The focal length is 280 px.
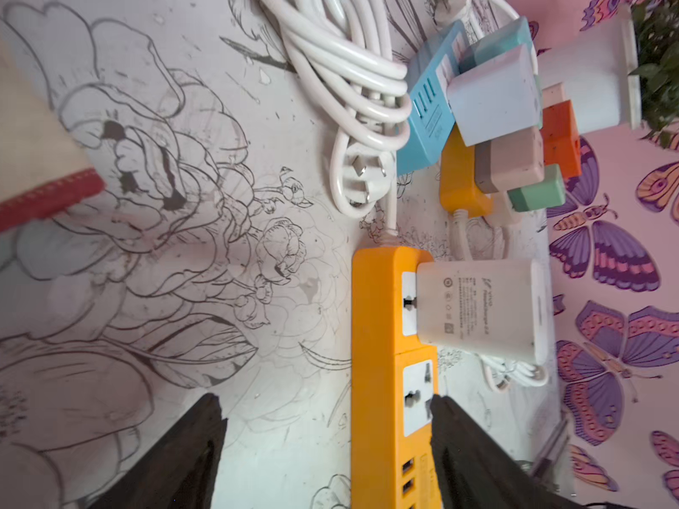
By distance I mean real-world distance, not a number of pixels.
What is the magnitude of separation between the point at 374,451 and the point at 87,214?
0.160m

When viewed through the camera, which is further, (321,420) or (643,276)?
(643,276)

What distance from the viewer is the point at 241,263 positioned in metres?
0.125

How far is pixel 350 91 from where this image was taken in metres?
0.136

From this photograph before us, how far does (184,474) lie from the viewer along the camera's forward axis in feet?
0.239

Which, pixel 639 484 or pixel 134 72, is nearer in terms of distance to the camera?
pixel 134 72

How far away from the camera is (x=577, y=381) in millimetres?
596

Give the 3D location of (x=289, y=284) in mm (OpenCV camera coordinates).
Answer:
(-25, 14, 142)

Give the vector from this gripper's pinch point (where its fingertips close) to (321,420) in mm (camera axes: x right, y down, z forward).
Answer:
(-7, 33, 56)

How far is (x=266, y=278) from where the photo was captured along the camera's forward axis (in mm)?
134

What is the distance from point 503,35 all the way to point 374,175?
159 mm

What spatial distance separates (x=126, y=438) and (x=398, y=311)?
121 millimetres

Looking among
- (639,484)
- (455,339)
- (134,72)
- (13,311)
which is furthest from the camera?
(639,484)

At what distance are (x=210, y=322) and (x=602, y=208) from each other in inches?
29.72

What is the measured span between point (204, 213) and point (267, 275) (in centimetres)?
3.8

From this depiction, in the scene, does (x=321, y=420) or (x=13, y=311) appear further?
(x=321, y=420)

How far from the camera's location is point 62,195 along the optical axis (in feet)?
0.248

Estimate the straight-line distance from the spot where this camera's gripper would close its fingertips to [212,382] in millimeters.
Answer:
51

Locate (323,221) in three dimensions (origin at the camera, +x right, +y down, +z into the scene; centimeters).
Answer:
(-0.9, -1.8, 16.0)

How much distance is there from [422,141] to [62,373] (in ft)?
0.642

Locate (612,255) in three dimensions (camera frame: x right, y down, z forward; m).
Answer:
(0.529, 0.001, 0.575)

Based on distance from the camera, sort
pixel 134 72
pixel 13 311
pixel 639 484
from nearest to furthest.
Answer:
1. pixel 13 311
2. pixel 134 72
3. pixel 639 484

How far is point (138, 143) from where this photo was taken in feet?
0.327

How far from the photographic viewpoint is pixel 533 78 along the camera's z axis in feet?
0.644

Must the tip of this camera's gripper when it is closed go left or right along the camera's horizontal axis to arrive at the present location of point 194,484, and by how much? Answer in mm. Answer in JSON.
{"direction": "left", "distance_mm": 38}

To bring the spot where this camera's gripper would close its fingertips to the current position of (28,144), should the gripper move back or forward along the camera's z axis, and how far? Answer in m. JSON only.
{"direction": "back", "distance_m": 0.021}

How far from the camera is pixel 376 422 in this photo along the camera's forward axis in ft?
0.500
